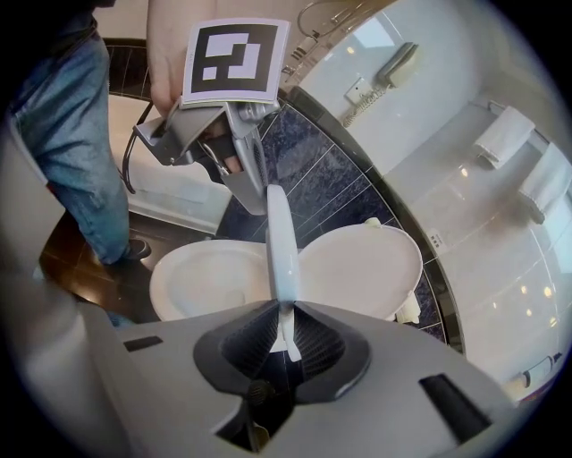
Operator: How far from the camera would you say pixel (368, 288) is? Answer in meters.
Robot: I'd estimate 0.358 m.
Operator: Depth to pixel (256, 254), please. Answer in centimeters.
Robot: Approximately 54.1 cm.
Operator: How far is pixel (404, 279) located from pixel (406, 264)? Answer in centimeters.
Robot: Best guess: 4.4 cm.
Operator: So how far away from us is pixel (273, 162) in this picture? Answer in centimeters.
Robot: About 49.8 cm from the camera.
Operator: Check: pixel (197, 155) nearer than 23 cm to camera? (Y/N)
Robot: Y
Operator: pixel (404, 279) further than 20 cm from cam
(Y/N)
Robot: Y
